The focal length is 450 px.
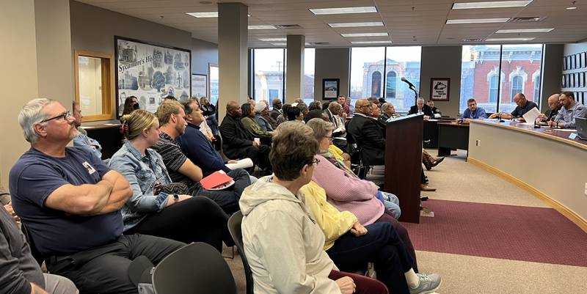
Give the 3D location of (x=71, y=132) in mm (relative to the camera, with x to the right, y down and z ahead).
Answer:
(-1042, -69, 2098)

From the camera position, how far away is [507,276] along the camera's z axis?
3.30 m

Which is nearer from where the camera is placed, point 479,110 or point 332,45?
point 479,110

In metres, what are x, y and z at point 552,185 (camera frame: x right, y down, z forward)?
(3.20, 0.48, 5.53)

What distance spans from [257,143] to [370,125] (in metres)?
1.66

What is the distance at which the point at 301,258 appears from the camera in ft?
5.27

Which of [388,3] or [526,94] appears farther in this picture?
[526,94]

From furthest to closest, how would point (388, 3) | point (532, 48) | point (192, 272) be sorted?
point (532, 48) → point (388, 3) → point (192, 272)

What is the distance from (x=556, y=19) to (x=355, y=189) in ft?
26.6

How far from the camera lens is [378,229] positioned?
2.35 m

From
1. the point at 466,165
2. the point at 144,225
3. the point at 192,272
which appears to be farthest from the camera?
the point at 466,165

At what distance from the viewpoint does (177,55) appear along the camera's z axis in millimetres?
11031

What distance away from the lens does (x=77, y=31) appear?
7.85 meters

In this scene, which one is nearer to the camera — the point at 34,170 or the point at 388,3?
the point at 34,170

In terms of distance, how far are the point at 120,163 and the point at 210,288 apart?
4.21ft

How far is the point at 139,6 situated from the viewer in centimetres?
802

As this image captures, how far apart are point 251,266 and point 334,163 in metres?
1.69

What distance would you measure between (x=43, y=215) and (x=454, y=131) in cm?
921

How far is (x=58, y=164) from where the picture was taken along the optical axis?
79.9 inches

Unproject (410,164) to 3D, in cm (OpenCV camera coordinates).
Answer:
(117, 18, 448)

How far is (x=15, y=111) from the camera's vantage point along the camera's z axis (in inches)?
151

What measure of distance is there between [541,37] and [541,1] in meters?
4.93

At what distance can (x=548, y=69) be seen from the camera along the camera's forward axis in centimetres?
1371
